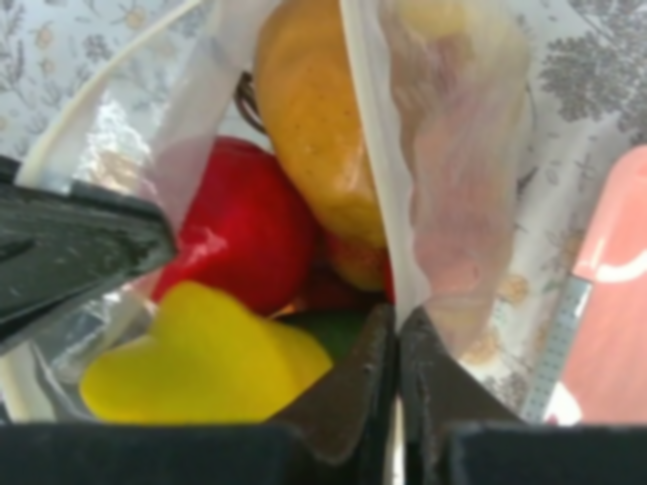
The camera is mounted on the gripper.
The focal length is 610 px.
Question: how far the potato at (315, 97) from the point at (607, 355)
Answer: ~24.6 cm

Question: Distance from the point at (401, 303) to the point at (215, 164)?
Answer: ~10.6 cm

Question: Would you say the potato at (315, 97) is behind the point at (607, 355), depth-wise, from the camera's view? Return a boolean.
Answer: false

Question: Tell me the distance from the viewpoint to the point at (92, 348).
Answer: ~19.8 cm

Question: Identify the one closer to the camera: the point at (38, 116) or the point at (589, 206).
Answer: the point at (589, 206)

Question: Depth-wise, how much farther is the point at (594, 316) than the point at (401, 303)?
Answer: ~19.6 cm

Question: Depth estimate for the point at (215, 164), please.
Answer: ~21.4 cm

